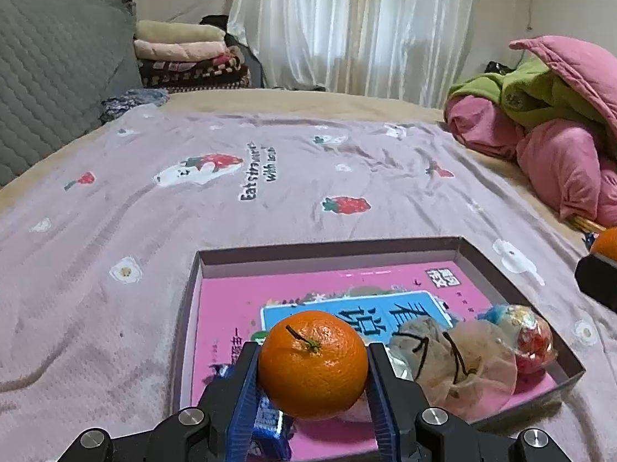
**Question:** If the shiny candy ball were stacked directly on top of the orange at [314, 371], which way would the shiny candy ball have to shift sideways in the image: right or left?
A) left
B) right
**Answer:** A) left

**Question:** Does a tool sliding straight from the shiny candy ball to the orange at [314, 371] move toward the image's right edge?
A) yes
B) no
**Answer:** B) no

